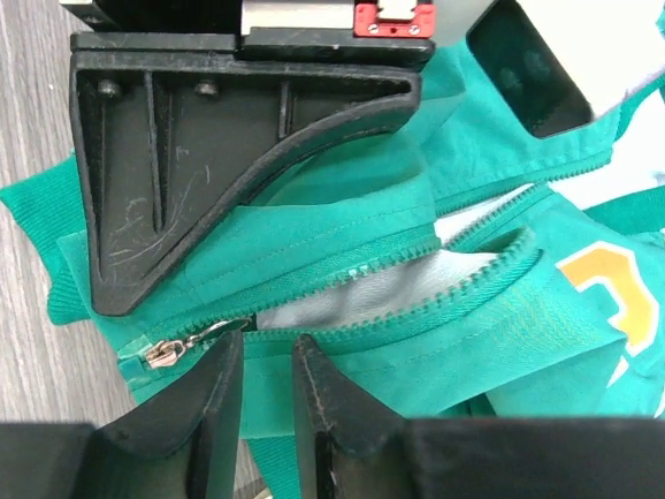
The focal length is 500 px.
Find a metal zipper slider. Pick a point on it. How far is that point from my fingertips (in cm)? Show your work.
Where the fingertips would meet: at (264, 343), depth ≈ 14.9 cm
Metal zipper slider: at (167, 352), depth ≈ 16.6 cm
Forward = object depth - fingertip depth = 16.6 - 14.9 = 1.7 cm
Right of the fingertips ≈ -3.3 cm
Down from the fingertips ≈ 0.5 cm
Distance = √(forward² + right² + down²) = √(1.7² + (-3.3)² + 0.5²) = 3.7 cm
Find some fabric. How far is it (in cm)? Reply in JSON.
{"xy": [550, 322], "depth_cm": 14.8}
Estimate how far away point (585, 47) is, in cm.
12.9
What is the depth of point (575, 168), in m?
0.298
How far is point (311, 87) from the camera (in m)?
0.142
